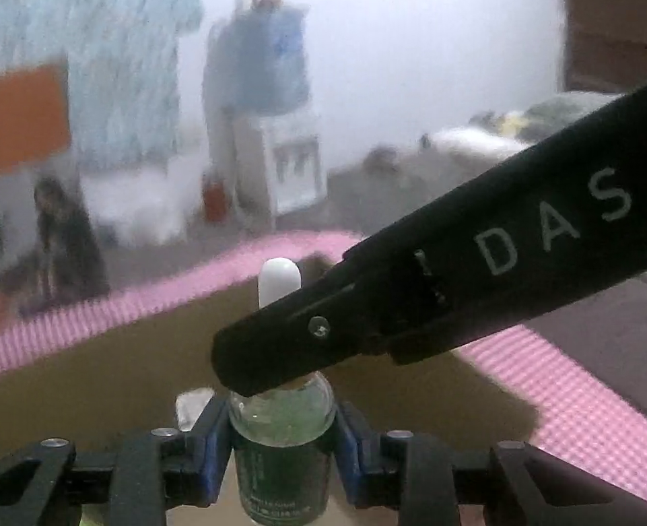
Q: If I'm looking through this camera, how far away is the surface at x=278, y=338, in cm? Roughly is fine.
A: about 9 cm
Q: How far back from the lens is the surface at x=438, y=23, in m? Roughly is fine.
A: about 2.18 m
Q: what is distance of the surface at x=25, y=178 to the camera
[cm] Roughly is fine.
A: about 97 cm
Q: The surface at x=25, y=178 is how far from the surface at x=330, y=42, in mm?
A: about 1366 mm
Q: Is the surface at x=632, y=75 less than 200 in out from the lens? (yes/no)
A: yes
